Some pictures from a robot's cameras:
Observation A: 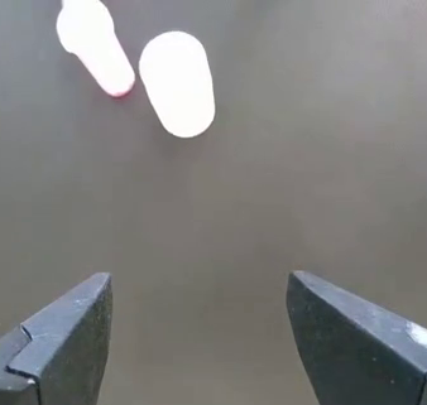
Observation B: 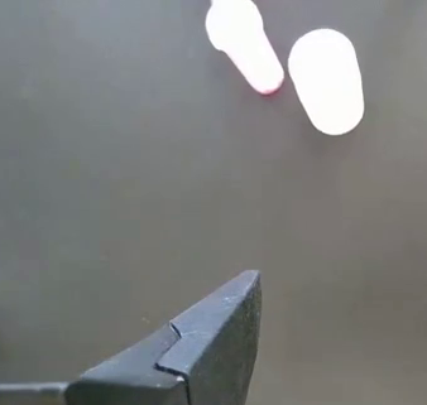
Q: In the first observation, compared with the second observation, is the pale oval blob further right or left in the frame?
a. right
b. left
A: b. left
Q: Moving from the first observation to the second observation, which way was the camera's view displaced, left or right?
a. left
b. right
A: a. left
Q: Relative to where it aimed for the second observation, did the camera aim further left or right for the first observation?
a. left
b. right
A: b. right
